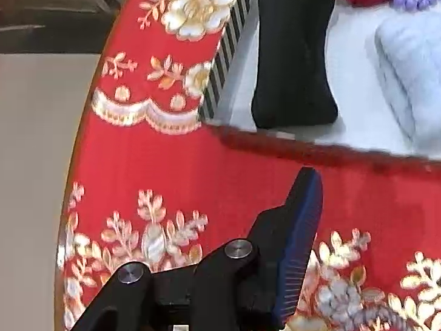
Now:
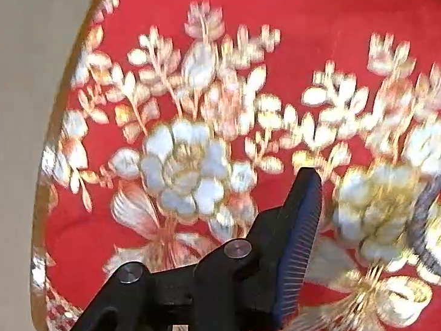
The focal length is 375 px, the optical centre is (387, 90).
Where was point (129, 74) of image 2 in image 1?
[105, 249]
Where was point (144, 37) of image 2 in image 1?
[110, 220]
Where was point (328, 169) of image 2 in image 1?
hidden
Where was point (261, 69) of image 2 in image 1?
[197, 246]
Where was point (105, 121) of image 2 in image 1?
[94, 284]
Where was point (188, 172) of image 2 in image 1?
hidden
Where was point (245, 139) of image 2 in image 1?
hidden
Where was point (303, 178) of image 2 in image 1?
out of view
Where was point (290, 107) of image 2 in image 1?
hidden
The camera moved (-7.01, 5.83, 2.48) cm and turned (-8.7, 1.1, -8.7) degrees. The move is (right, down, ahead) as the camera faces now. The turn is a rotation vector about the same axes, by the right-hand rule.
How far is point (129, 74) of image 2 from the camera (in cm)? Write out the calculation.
Same point in image 1: (105, 249)
Lens distortion: too large to triangulate
Depth by eye ≈ 16.8 cm
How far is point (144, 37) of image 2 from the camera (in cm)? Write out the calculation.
Same point in image 1: (110, 220)
Lens distortion: too large to triangulate
Depth by eye ≈ 17.4 cm
